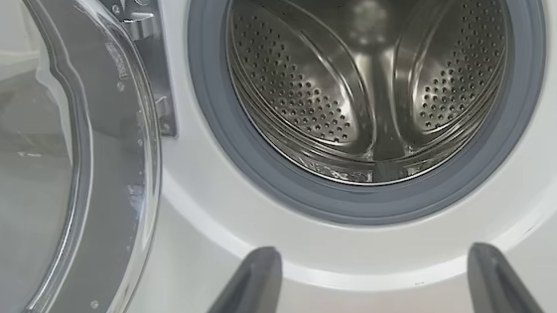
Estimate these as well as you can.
1. Q: distance between point x=506, y=215 and point x=104, y=208 (centimeters)? Just the number.
39.6
2. distance from camera to point x=506, y=215 (centimeters)? Just the number.
50.0
3. quick check: point x=345, y=256 or point x=104, y=208 closer to cam?
point x=104, y=208
4. distance from point x=362, y=263 to point x=151, y=31 (centimeters)? Just the number.
32.7
5. Determine the distance from point x=45, y=273 to point x=487, y=194. In centimeters, please. Just the number.
41.6
